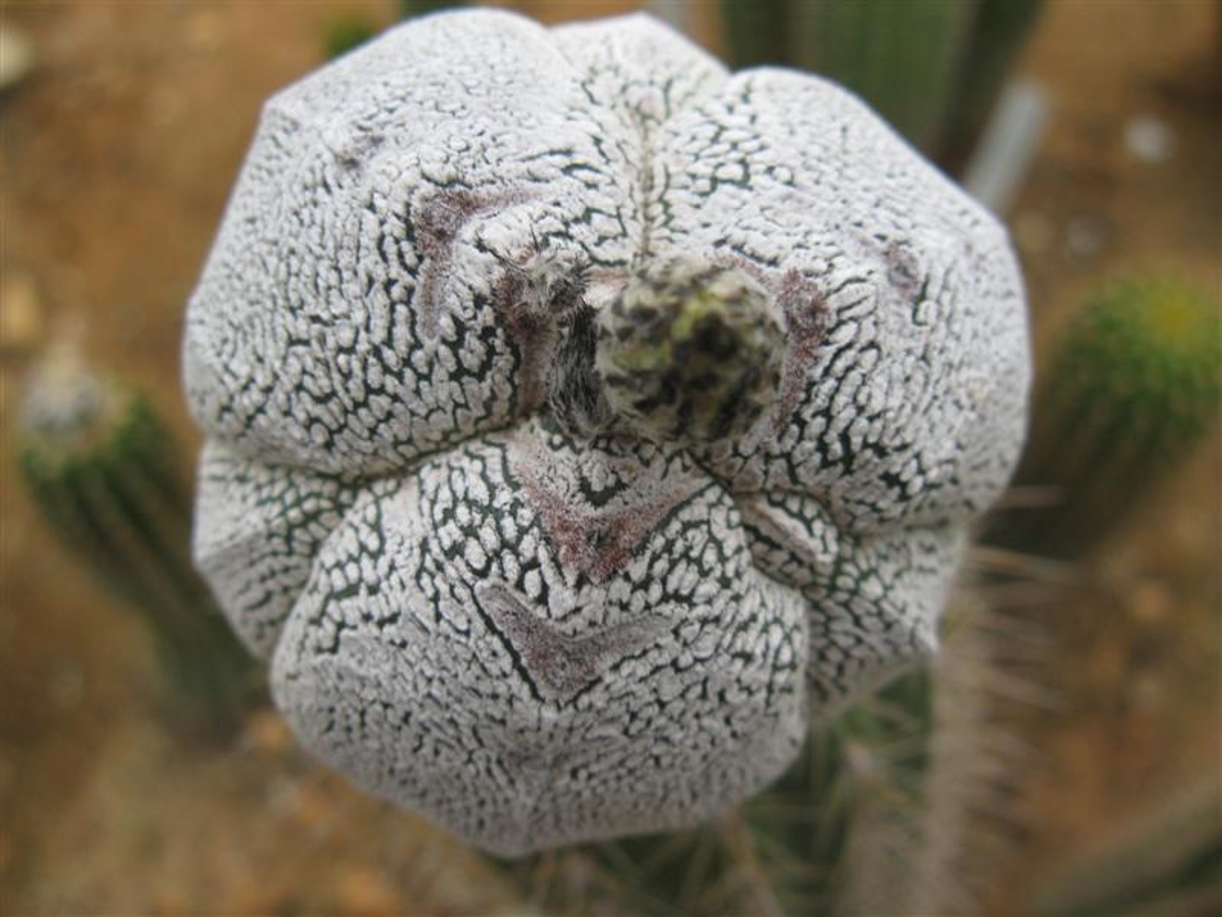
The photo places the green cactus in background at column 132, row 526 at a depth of 414 millimeters.
